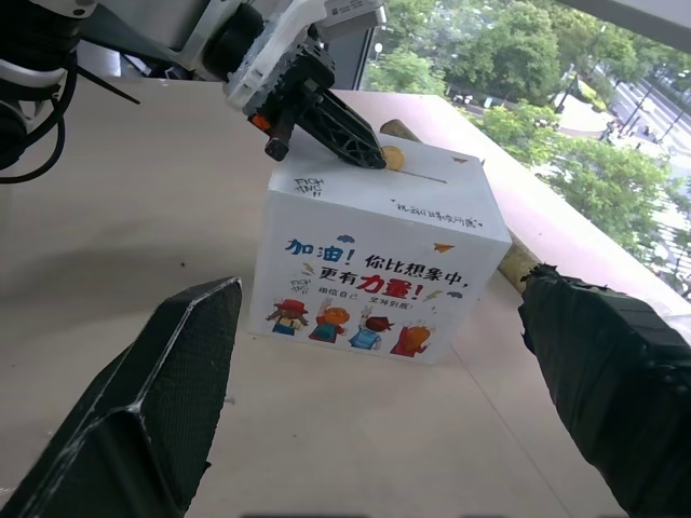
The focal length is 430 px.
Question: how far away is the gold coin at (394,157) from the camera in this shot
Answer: 0.337 m

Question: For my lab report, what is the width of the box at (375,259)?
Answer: 0.172 m

